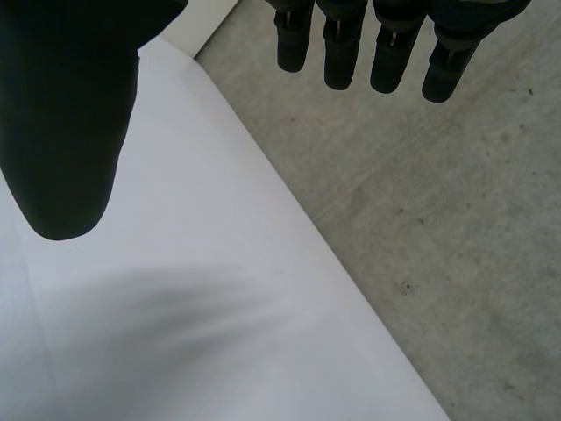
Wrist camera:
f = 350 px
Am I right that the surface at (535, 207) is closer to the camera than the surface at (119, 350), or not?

No.

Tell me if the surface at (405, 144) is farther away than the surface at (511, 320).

Yes.

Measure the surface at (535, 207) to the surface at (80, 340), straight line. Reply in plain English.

It's about 0.61 m.

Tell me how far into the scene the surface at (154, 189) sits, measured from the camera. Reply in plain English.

0.37 m or so.

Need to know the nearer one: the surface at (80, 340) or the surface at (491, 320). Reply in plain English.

The surface at (80, 340) sits closer.

